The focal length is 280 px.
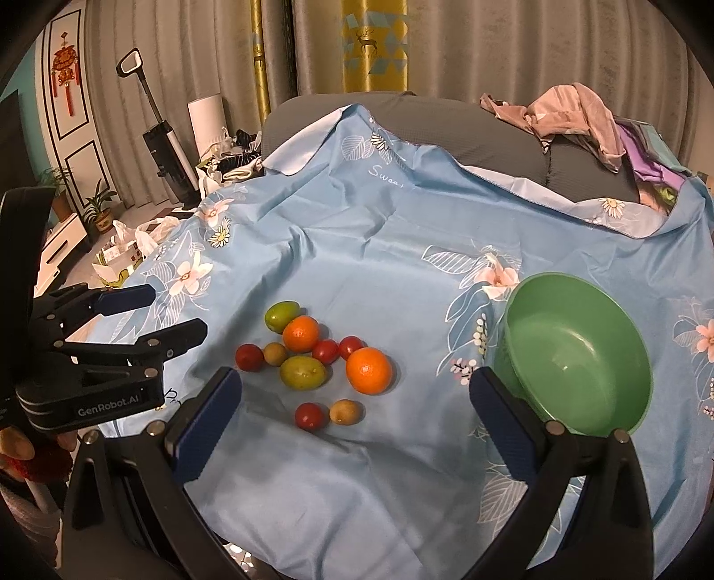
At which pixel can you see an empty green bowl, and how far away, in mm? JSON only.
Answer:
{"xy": [580, 352], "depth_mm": 257}

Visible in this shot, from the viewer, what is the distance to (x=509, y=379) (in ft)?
0.648

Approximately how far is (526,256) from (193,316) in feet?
1.705

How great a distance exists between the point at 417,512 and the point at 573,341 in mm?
278

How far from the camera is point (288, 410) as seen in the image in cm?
24.8

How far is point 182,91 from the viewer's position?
0.929m

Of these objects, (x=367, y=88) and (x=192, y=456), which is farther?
(x=367, y=88)

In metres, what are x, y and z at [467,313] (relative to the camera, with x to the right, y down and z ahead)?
(0.126, 0.025, 0.299)

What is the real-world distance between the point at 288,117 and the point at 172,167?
905mm

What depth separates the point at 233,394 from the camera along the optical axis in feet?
0.317

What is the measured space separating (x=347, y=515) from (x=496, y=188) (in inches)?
24.38

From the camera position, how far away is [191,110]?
83.9 cm

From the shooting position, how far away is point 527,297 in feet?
0.874

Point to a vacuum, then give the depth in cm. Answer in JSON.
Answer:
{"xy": [164, 147], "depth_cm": 97.3}

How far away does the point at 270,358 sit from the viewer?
10.89 inches

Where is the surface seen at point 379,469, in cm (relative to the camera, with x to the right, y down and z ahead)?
(1.6, 13.4, 17.6)

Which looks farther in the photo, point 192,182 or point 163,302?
point 192,182

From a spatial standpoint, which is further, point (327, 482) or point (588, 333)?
point (588, 333)

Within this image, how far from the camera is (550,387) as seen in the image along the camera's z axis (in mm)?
237
